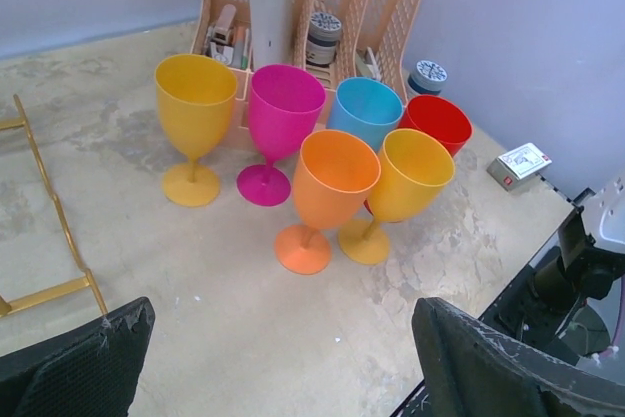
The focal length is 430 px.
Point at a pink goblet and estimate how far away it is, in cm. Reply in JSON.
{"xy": [285, 91], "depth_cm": 50.5}
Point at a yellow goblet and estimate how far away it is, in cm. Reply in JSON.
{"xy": [194, 79], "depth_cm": 47.5}
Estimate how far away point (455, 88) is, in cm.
86.9
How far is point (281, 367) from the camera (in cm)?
45.8
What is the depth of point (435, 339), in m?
0.133
